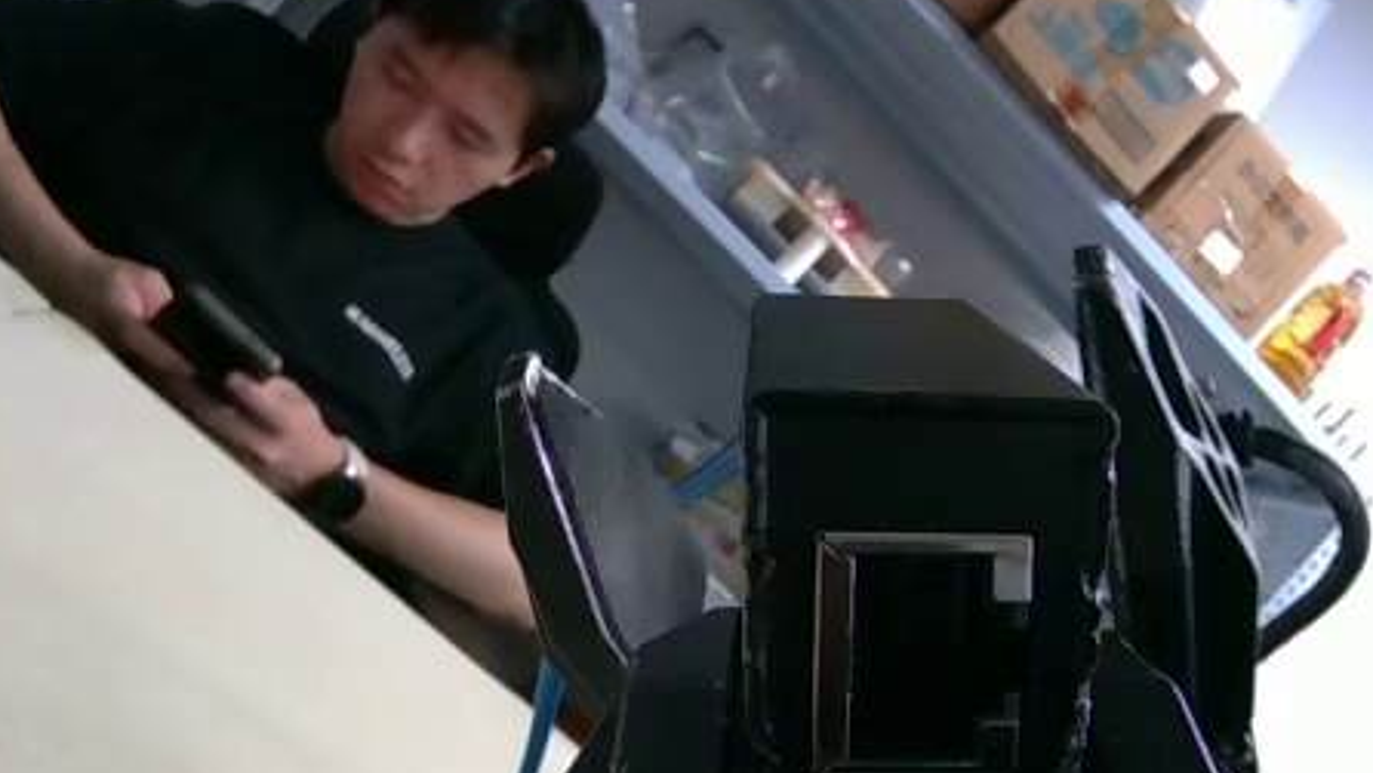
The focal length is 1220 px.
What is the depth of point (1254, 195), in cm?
144.2
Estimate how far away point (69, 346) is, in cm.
64.0
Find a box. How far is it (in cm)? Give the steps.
Location: (1097, 44)
Opposite edges: (1052, 123), (1172, 3)
Apparent size = √((1172 - 1052)² + (123 - 3)²) = 170 px
True size ≈ 18.6 cm
Depth = focal length · true size / apparent size = 1220 · 18.6 / 170 = 133.5 cm
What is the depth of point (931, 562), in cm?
7.4
